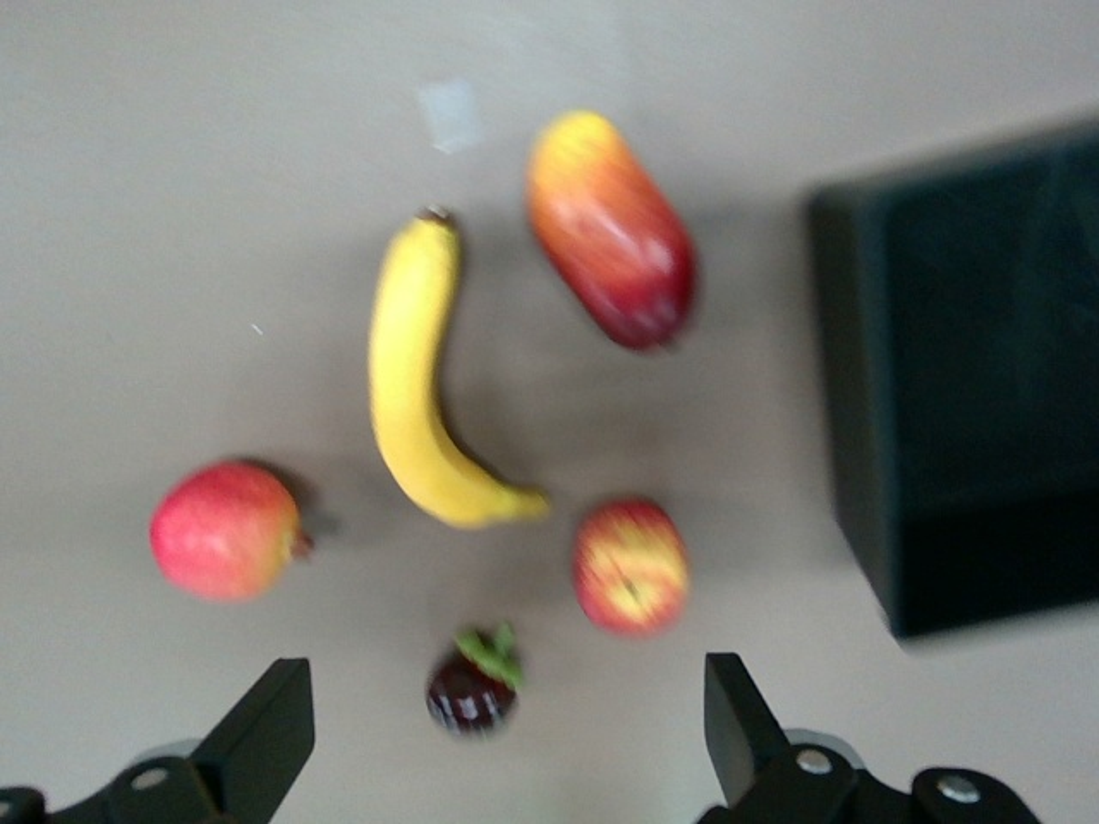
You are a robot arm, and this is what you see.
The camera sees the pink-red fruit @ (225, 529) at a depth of 361 millimeters.
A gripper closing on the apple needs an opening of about 65 millimeters.
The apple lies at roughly 373 millimeters from the camera.
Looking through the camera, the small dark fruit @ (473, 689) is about 429 millimeters away.
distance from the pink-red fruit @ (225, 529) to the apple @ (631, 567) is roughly 224 millimeters
